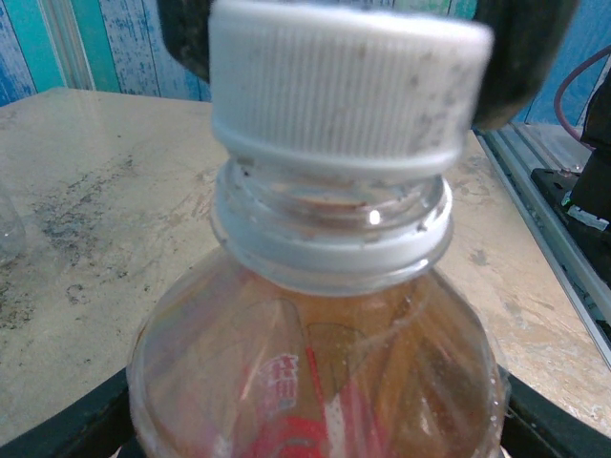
how far away is the surface at (85, 156) from the camera in this shot
Answer: 42.9 cm
How far into the scene is the surface at (148, 206), counting from the camera?
Answer: 35.1 cm
What's the as-the-crow-flies distance from the surface at (213, 138) to the surface at (148, 206)?
Answer: 17.4 cm
